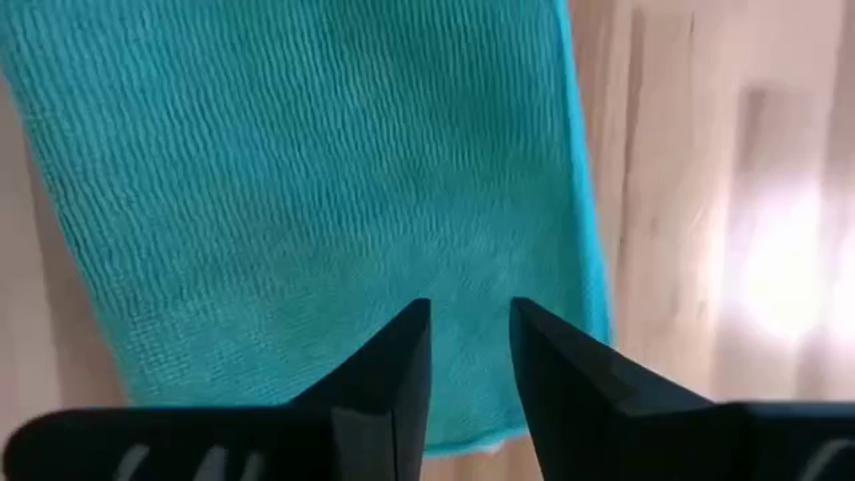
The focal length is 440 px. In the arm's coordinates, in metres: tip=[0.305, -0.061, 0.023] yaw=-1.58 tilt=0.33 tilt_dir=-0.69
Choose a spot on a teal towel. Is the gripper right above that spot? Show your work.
Teal towel: pixel (310, 154)
Where the gripper would land: (439, 288)
Error right in the picture ≈ -0.040 m
Error up in the picture ≈ 0.042 m
Picture right, in the arm's axes = (cos(yaw), sin(yaw)) = (cos(-1.58), sin(-1.58)) = (-0.009, -1.000)
Picture up, in the arm's axes = (-sin(yaw), cos(yaw)) = (1.000, -0.009)
Move = error right * picture right + error up * picture up = -0.040 * (-0.009, -1.000) + 0.042 * (1.000, -0.009) = (0.042, 0.040) m
Target = tip + move = (0.305, -0.061) + (0.042, 0.040) = (0.347, -0.021) m
Length of the move = sqrt(0.042^2 + 0.040^2) = 0.058 m
Lined up (within 0.02 m)? 0.058 >= 0.02, so no
